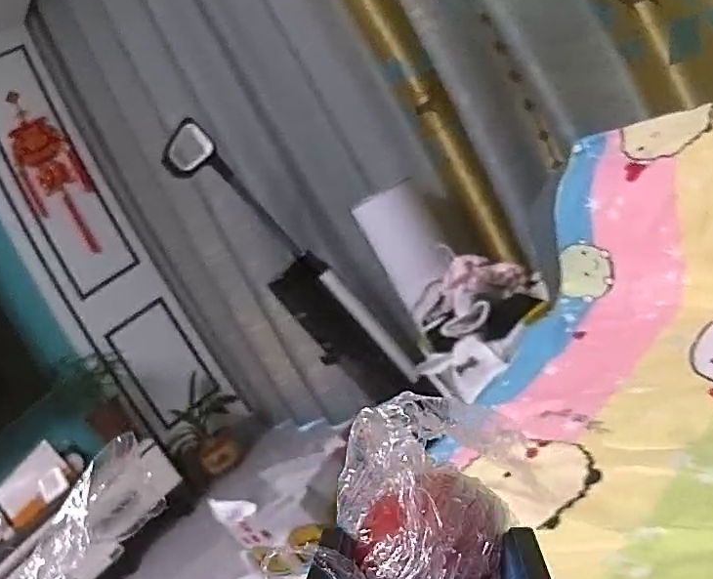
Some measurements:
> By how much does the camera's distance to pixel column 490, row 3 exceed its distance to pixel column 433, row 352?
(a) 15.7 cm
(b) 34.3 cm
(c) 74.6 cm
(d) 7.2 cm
a
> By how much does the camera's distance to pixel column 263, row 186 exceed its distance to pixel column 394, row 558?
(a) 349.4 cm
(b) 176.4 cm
b
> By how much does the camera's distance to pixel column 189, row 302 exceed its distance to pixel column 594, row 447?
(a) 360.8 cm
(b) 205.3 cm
b
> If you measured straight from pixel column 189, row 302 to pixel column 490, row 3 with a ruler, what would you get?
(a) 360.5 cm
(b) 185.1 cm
b
